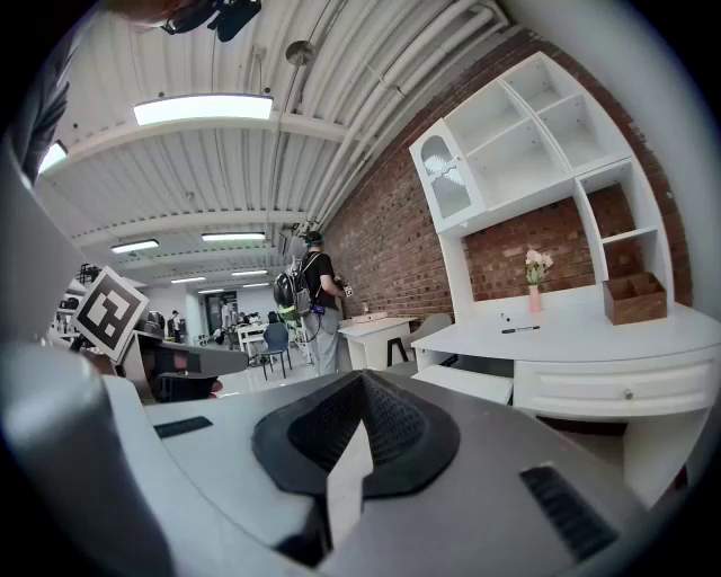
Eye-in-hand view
Between the drawer at pixel (464, 383) and pixel (388, 201), the one that lies farther from the camera is pixel (388, 201).
Looking through the camera, pixel (236, 259) is about 3.73m away.
Weighing pixel (355, 248) against pixel (402, 152) for camera distance, the nearer is pixel (402, 152).
A straight line from the drawer at pixel (464, 383) to pixel (362, 275) would be 1.89m long.
